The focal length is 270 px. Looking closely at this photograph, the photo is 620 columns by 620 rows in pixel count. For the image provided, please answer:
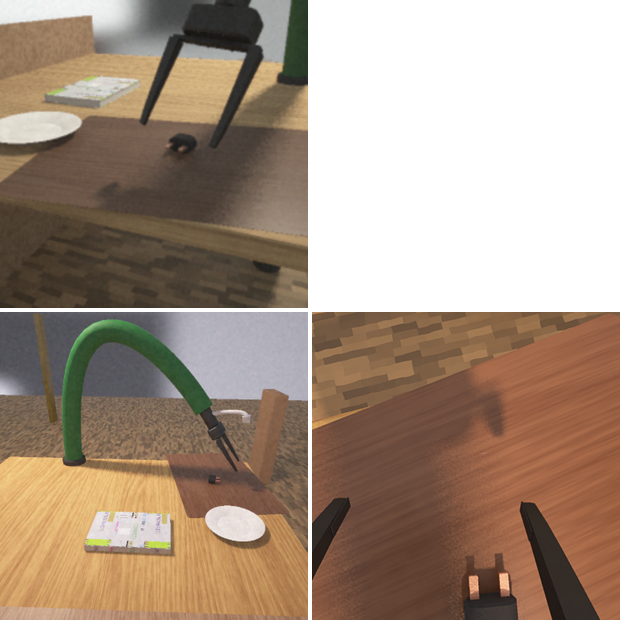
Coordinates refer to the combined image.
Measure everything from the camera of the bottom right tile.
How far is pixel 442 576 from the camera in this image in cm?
20.4

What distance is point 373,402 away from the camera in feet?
2.693

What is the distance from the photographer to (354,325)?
840 mm

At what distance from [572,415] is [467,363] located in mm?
702

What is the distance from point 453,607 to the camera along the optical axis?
0.203m

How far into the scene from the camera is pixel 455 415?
0.218 m

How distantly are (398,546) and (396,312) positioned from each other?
2.867ft

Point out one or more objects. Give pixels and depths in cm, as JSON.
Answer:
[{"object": "charger", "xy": [490, 601], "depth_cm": 18.8}]

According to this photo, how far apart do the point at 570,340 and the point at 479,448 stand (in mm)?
123

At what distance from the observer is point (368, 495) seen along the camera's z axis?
205mm

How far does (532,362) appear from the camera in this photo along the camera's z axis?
0.230 metres

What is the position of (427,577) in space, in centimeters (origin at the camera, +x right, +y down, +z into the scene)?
(-2.9, 8.4, 20.3)

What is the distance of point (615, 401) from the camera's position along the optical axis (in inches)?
9.20

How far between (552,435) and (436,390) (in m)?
0.102

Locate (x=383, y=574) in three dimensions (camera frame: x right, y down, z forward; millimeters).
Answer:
(-62, 81, 200)
